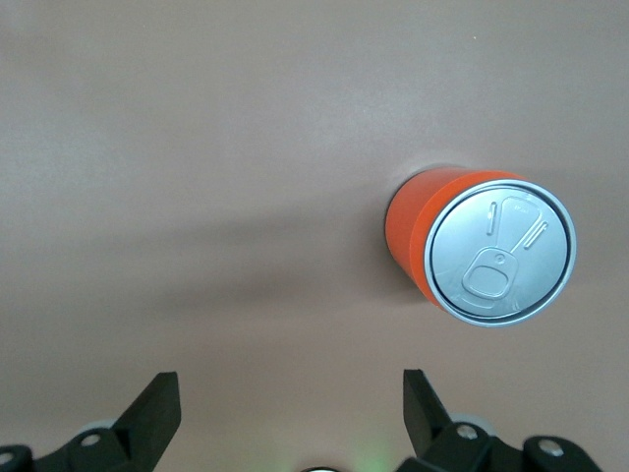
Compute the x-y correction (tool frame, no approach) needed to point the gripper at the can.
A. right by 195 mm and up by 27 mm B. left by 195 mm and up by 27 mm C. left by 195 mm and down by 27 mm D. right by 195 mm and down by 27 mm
A
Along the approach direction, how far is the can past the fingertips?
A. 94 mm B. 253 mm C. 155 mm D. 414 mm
B
